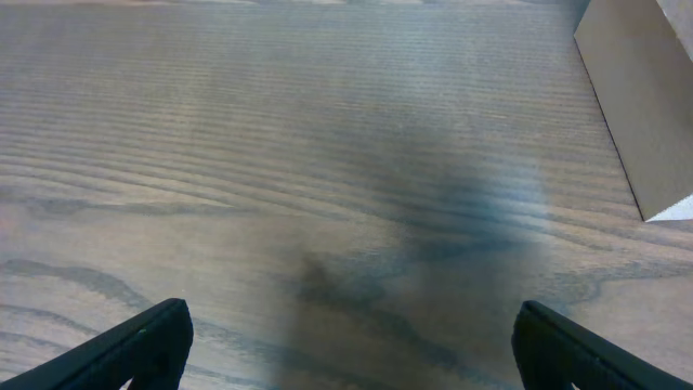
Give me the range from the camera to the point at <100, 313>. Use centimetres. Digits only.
19.1
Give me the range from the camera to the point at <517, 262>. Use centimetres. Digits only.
17.4
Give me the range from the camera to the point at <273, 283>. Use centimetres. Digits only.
18.6
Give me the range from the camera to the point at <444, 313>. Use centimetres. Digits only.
16.8
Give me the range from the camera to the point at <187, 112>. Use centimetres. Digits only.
24.5
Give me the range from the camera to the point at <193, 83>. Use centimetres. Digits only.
25.7
